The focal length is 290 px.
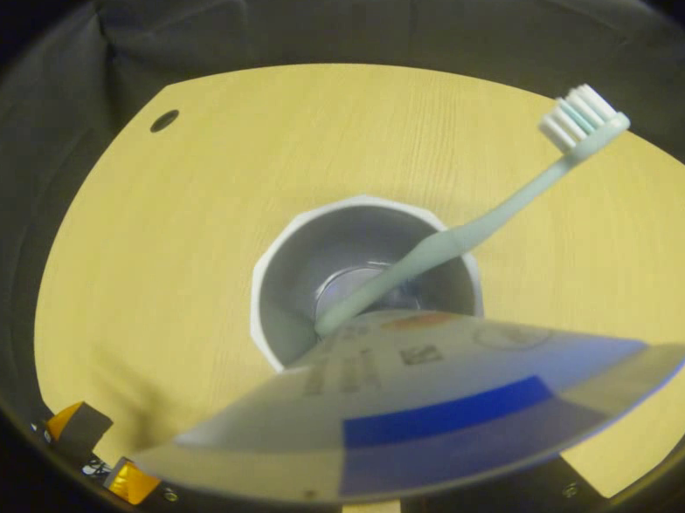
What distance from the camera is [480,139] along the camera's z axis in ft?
0.780

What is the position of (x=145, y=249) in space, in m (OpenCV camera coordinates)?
(-0.207, -0.008, 0.242)

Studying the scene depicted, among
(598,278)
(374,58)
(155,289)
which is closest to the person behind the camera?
(598,278)

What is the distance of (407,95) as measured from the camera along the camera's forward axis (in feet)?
0.901

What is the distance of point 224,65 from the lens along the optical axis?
42.9 centimetres

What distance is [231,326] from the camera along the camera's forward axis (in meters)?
0.201

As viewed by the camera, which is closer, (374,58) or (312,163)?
(312,163)

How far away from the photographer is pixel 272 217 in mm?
231

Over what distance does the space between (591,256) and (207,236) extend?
0.348 metres

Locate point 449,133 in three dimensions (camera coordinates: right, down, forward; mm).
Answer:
(106, -141, 244)

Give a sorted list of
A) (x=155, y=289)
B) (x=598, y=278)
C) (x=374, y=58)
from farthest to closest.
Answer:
(x=374, y=58) > (x=155, y=289) > (x=598, y=278)

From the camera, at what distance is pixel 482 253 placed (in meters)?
0.197

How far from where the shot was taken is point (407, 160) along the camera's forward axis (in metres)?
0.237

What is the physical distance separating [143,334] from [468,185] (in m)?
0.337

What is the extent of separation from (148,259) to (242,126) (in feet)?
0.658

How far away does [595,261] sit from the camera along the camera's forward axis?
0.175 m

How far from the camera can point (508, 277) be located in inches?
7.34

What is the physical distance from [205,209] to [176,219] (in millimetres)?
37

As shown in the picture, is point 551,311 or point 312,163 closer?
point 551,311

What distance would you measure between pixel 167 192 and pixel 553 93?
0.572 m

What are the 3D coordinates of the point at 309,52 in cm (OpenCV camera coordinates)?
(-6.9, -40.8, 37.2)

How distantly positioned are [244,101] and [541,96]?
41.8cm

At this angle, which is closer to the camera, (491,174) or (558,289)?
(558,289)
